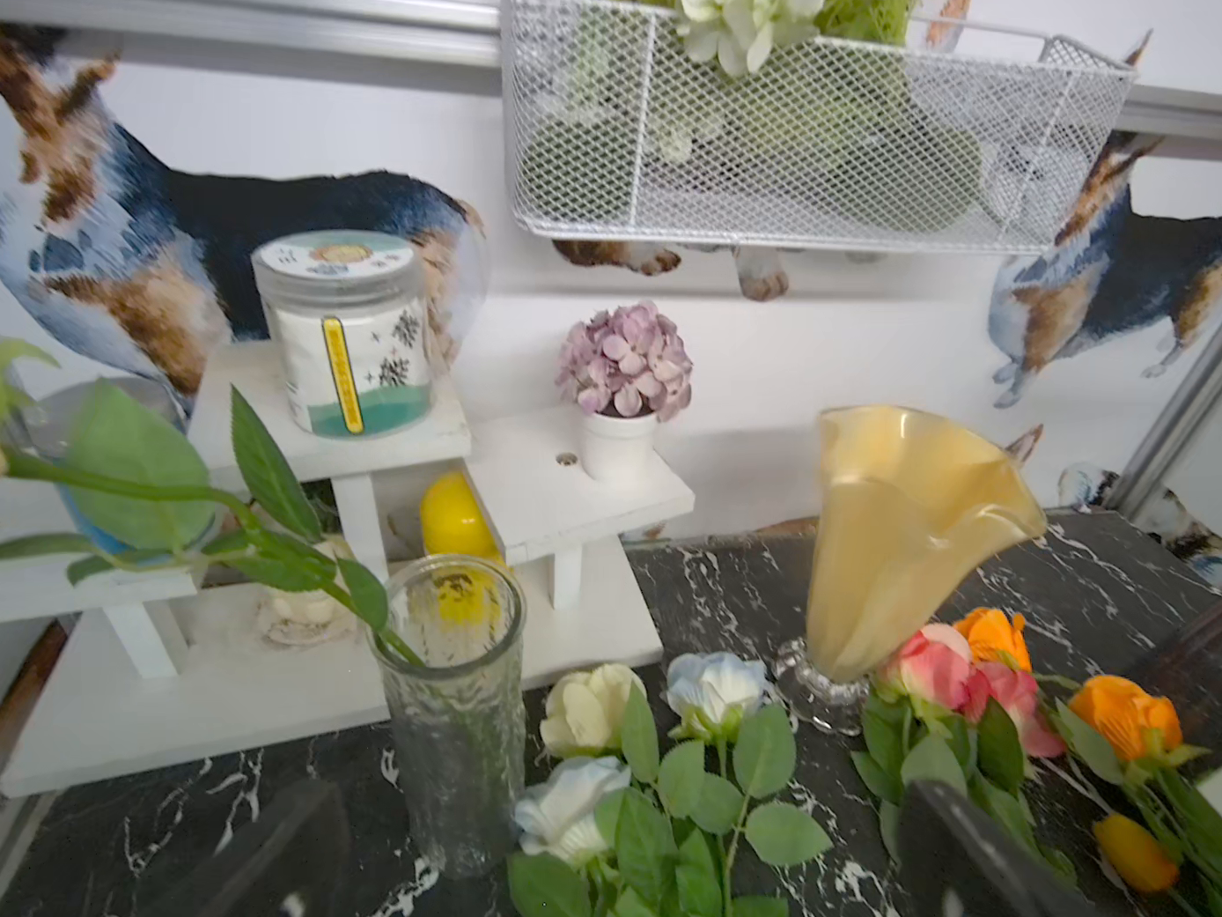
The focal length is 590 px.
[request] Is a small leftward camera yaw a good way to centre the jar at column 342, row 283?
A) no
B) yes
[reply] B
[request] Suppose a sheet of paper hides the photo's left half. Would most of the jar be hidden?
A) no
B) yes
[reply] B
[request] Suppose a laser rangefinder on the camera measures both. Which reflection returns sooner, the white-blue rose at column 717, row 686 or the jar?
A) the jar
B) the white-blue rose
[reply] A
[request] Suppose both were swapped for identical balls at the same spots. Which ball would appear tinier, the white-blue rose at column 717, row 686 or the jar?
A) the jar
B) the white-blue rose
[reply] B
